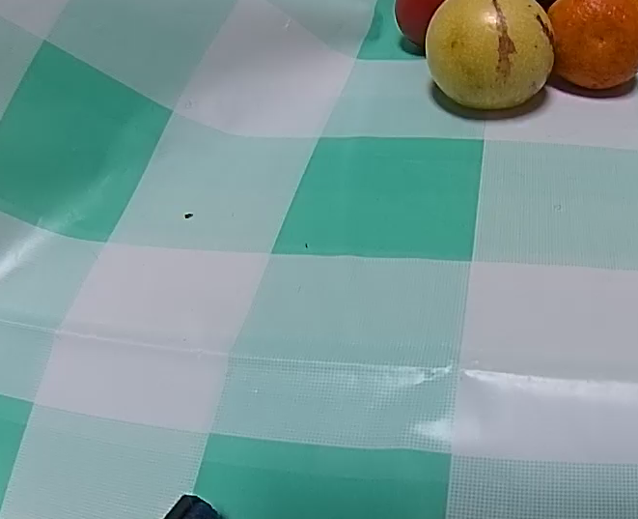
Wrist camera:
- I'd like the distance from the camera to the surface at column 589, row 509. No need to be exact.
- About 100 millimetres from the camera.
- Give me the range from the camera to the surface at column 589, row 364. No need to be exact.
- Its depth is about 123 millimetres.
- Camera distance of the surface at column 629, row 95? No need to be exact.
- It's 195 millimetres away.
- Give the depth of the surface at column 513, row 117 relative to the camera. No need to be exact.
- Maybe 194 millimetres.
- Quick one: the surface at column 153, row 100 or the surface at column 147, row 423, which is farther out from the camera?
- The surface at column 153, row 100 lies farther out.
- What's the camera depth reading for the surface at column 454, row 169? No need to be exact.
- About 179 millimetres from the camera.
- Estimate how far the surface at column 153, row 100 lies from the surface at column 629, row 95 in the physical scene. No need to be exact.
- It's about 173 millimetres.
